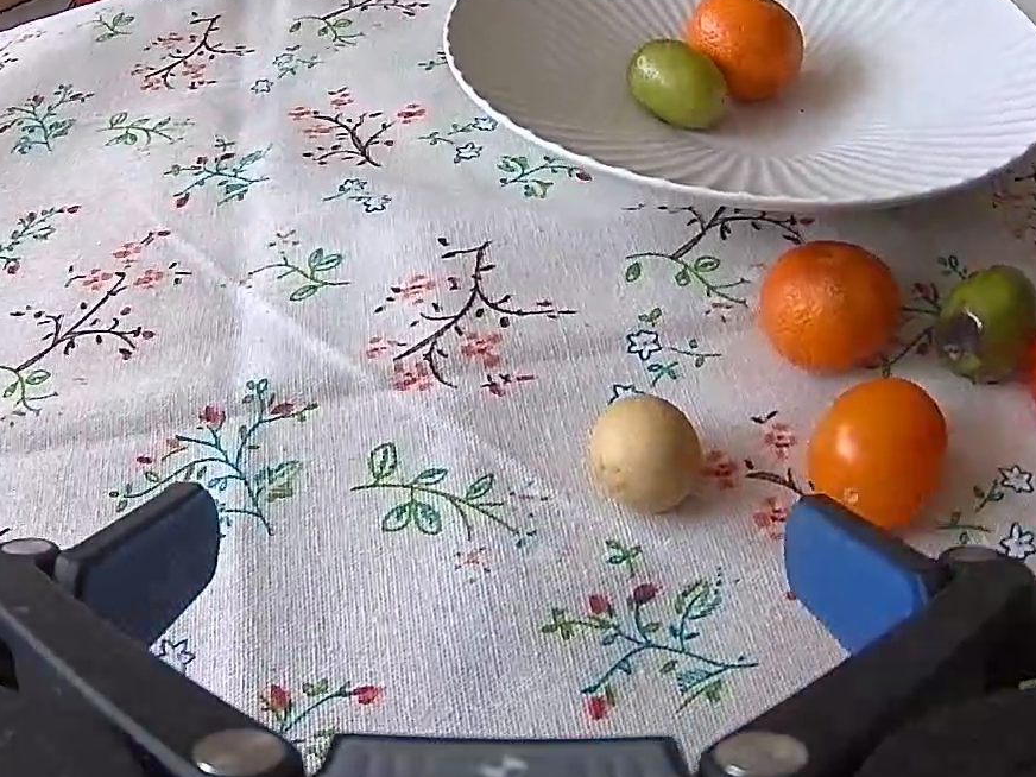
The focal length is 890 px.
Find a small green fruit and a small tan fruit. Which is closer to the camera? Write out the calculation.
Small green fruit: at (676, 83), depth ≈ 28.5 cm
Small tan fruit: at (646, 452), depth ≈ 18.8 cm
Depths: 18.8 < 28.5
Answer: small tan fruit
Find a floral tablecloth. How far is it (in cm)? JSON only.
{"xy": [294, 253], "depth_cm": 27.2}
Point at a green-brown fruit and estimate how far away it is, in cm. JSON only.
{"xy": [989, 324], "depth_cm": 20.0}
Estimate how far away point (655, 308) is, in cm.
24.3
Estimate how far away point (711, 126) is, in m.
0.299
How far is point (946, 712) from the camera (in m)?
0.060
